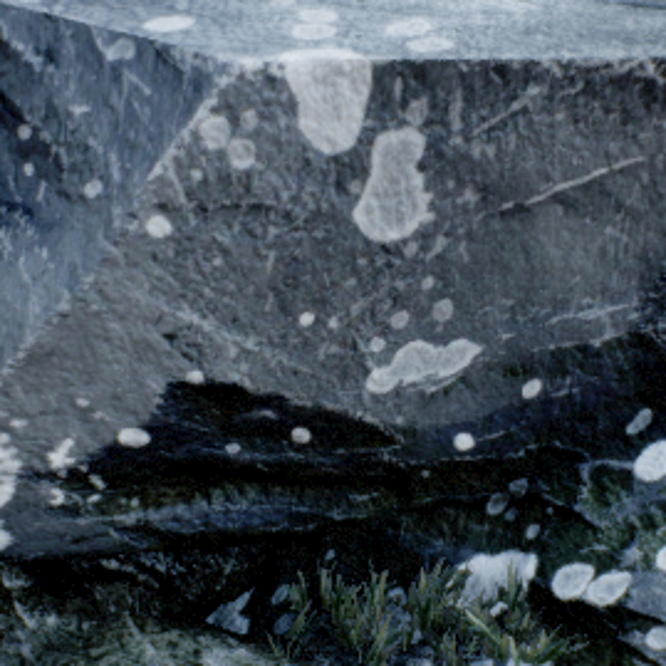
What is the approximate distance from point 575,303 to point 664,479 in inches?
34.3

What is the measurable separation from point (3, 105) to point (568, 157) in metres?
1.58

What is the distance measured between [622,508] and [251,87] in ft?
6.84

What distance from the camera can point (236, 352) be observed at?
2.51 m

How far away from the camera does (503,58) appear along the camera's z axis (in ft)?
6.63

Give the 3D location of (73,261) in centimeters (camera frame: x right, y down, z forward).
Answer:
(-71, -20, 221)

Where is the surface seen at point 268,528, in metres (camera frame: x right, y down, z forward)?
(-0.25, 0.77, 3.22)

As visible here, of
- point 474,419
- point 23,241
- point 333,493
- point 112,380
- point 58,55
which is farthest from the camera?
point 333,493

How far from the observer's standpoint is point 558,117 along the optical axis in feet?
7.08

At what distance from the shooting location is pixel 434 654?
317 centimetres

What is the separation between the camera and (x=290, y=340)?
2513 millimetres

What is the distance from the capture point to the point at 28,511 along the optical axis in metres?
2.83

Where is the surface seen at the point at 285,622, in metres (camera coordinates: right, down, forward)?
(-0.19, 1.21, 3.41)

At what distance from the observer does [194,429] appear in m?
2.76

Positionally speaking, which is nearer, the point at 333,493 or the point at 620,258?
the point at 620,258

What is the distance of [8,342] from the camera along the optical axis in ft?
7.72

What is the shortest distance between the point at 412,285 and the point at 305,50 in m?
0.80

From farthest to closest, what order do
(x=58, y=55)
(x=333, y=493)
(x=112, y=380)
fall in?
1. (x=333, y=493)
2. (x=112, y=380)
3. (x=58, y=55)

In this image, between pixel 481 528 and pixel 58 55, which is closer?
pixel 58 55

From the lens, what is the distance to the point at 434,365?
269 centimetres

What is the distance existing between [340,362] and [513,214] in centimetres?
74

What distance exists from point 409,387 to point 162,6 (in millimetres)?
1434

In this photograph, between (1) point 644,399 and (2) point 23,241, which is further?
(1) point 644,399
